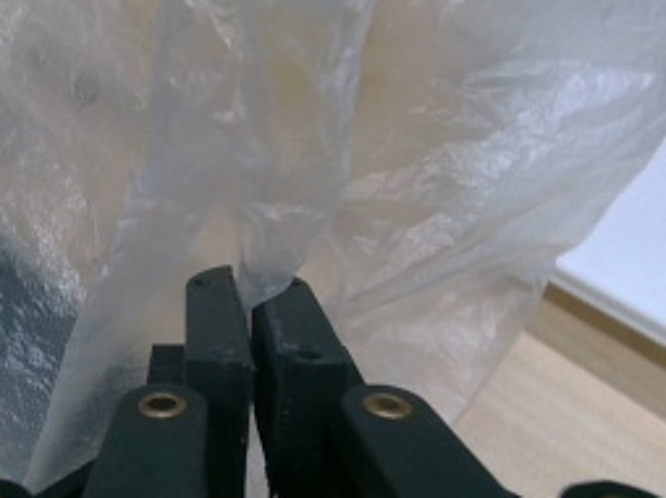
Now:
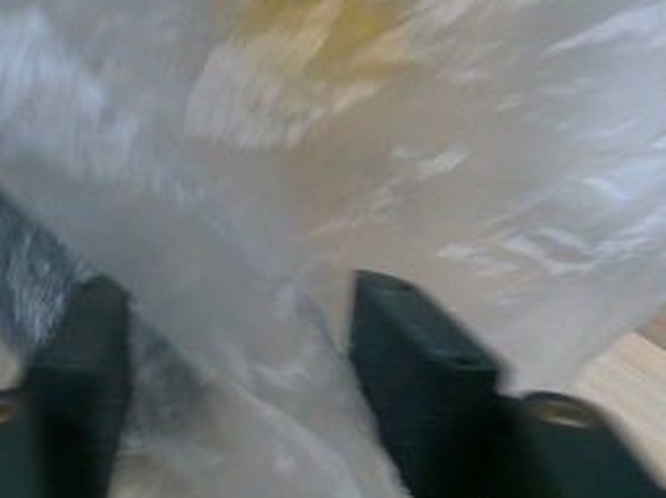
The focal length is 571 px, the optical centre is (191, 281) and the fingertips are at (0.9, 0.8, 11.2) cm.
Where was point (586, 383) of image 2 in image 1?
[492, 397]
